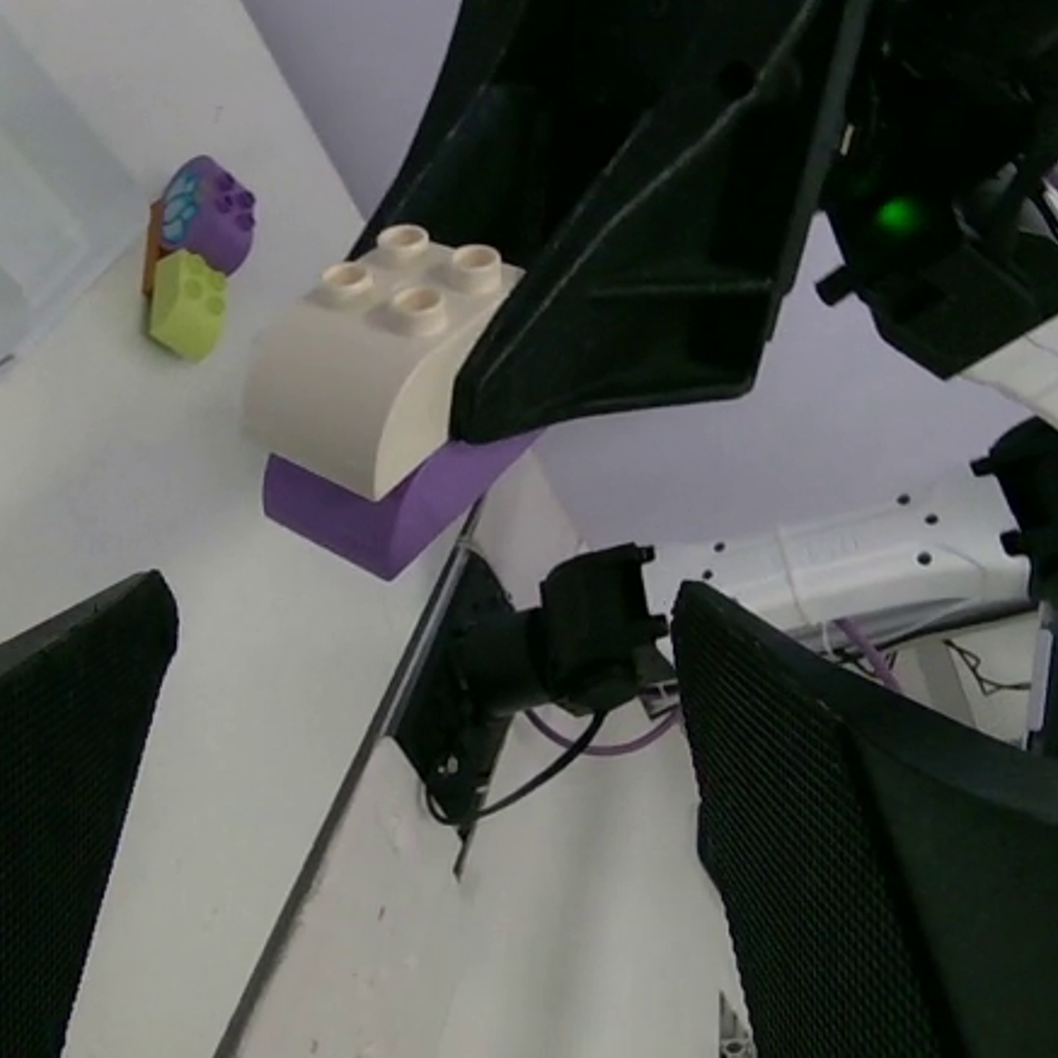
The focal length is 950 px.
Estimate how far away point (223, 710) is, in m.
0.439
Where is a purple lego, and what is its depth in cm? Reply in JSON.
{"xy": [207, 209], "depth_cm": 48.7}
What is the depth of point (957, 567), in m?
0.485
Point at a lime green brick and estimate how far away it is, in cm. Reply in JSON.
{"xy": [192, 289], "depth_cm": 47.9}
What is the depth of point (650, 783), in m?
0.891
